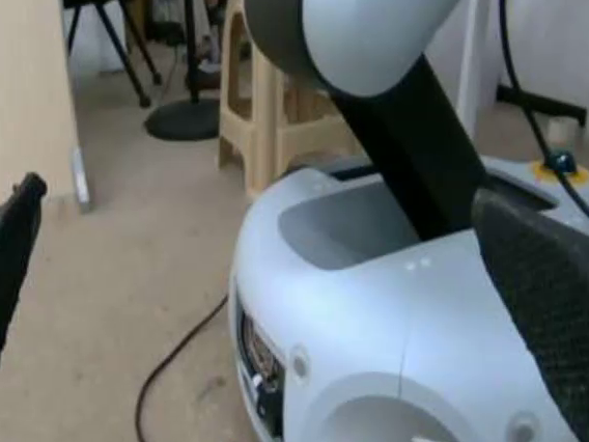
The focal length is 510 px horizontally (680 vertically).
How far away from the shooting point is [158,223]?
125.9 centimetres

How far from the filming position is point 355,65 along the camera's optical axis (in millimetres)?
474

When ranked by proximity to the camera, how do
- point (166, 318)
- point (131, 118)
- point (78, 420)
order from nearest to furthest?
1. point (78, 420)
2. point (166, 318)
3. point (131, 118)

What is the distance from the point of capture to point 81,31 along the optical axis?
262.2cm

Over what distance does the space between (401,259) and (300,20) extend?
8.93 inches

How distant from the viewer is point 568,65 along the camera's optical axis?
176.3 centimetres

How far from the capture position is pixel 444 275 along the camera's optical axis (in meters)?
0.558

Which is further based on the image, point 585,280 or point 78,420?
point 78,420

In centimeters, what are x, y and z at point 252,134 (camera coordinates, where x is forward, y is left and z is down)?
(134.9, 11.5, -17.4)

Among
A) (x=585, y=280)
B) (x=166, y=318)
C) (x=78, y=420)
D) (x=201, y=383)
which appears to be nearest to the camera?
(x=585, y=280)

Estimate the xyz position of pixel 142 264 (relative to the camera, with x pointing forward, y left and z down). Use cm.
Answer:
(110.6, 34.3, 7.3)

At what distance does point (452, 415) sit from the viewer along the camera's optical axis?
0.470 meters

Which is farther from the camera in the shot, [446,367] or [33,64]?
[33,64]

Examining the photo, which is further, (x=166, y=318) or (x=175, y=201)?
(x=175, y=201)

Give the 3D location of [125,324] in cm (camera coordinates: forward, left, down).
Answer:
(92.8, 32.1, 14.8)

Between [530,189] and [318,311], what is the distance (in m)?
0.370

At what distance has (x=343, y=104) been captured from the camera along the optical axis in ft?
1.953

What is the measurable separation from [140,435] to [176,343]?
18.3cm

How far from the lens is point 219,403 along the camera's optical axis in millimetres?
774

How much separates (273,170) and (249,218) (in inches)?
23.60

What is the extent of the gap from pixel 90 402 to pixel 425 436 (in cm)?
52.5

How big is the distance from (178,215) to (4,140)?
0.510 m

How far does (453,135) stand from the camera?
594 millimetres
